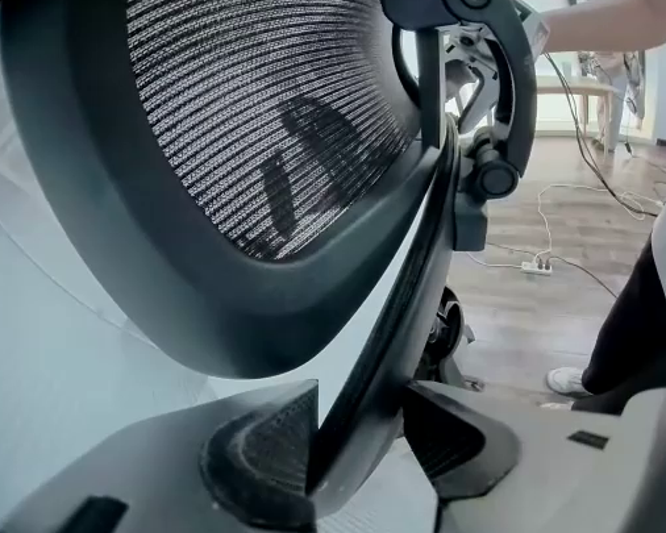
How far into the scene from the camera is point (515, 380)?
576 millimetres

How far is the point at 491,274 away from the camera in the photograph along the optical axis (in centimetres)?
97.4

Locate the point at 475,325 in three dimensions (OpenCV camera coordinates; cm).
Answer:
(75.5, 30.9, 86.1)

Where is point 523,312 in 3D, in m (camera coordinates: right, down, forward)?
(0.970, 0.221, 0.728)

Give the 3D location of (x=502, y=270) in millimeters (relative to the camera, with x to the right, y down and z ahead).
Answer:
(1009, 4, 941)

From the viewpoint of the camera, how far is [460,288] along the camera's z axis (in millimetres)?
1059

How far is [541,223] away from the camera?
918 millimetres

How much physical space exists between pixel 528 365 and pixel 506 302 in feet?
1.189

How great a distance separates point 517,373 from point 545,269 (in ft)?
2.055

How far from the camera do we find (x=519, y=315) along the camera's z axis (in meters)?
0.733

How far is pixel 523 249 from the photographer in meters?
0.917

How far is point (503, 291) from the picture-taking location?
0.864 m

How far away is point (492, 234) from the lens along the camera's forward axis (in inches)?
44.48

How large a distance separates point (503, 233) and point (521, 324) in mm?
693

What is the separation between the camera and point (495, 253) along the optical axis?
40.82 inches
